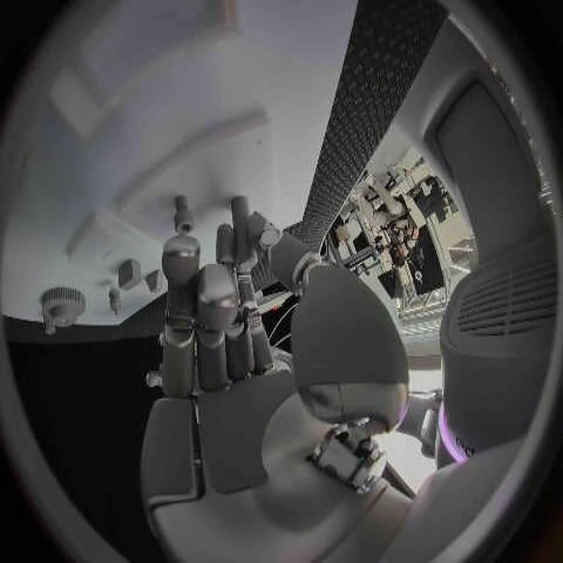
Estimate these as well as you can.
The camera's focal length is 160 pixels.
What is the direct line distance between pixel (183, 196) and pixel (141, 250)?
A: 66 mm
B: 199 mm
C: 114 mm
A
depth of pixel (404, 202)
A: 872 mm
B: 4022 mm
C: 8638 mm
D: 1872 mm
D
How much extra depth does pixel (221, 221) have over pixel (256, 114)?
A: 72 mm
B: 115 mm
A
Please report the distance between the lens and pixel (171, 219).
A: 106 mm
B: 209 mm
A
